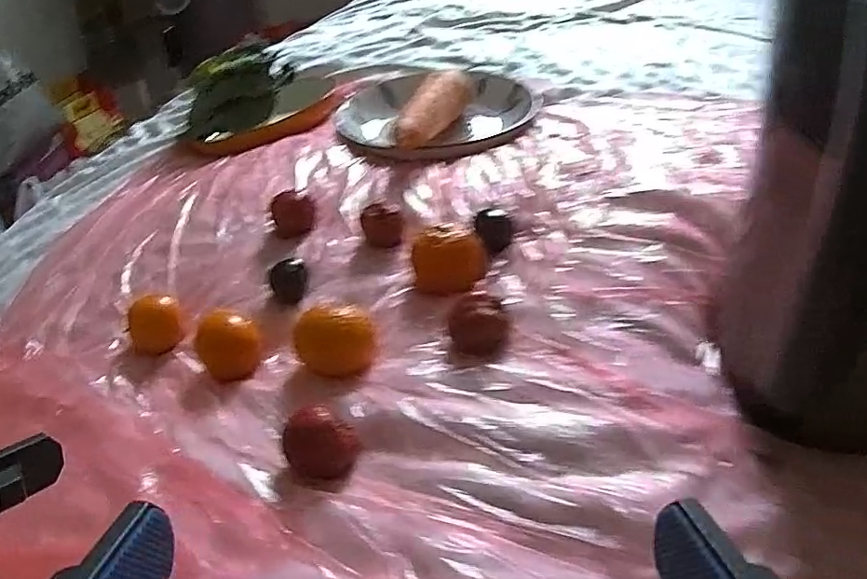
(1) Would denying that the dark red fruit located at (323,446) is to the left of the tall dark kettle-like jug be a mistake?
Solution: yes
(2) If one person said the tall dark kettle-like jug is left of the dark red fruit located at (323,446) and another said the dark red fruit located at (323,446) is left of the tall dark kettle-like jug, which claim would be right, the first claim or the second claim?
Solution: the second claim
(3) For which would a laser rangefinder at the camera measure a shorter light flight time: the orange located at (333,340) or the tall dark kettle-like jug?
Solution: the tall dark kettle-like jug
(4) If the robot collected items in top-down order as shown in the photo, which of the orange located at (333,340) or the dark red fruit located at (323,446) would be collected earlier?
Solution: the orange
